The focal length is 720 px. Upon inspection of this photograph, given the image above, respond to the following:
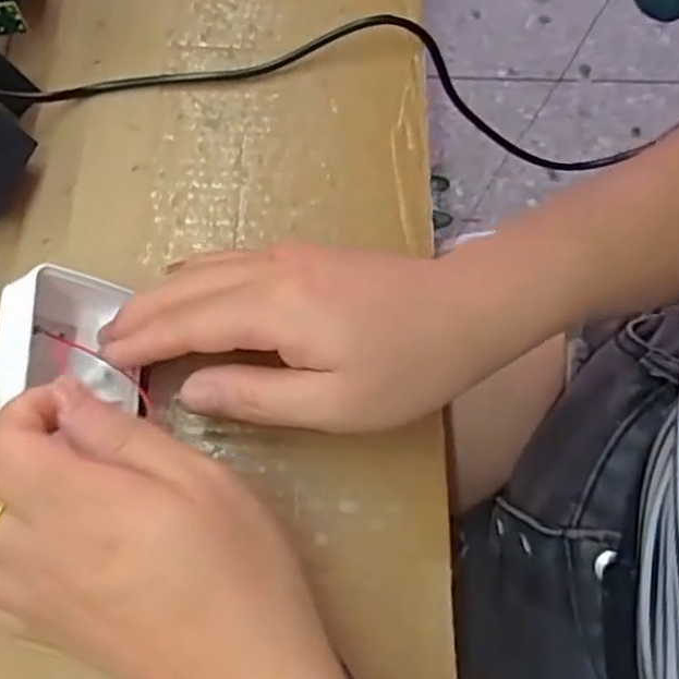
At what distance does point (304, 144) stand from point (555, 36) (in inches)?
46.22

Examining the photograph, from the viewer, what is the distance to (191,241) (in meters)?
0.322

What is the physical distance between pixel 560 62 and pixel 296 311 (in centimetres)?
125.9

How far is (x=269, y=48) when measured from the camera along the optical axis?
13.92 inches

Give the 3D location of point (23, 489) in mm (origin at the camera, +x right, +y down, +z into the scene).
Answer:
(-94, 43, 211)

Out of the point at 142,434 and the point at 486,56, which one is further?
the point at 486,56

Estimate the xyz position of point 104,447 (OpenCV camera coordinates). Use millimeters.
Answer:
(-76, 33, 229)

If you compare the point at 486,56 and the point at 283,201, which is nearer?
the point at 283,201

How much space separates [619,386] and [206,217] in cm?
25.3

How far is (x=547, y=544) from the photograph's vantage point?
1.355 feet

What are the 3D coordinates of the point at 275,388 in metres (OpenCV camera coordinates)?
(-0.024, 0.015, 0.257)

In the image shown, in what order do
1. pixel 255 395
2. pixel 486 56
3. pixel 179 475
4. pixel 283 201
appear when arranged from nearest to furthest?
pixel 179 475, pixel 255 395, pixel 283 201, pixel 486 56

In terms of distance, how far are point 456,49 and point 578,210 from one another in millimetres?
1133

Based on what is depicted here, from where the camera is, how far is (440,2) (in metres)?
1.354

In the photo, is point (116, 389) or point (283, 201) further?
point (283, 201)

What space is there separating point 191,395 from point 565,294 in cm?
14.5

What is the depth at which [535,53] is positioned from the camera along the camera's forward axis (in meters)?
1.349

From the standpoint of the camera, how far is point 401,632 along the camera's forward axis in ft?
0.956

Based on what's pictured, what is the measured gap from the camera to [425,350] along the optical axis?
0.822 feet

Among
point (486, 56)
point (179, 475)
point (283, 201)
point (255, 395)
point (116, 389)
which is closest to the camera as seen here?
point (179, 475)

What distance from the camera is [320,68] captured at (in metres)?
0.351

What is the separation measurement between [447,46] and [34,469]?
129.5 cm

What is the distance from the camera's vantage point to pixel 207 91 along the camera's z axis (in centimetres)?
34.2
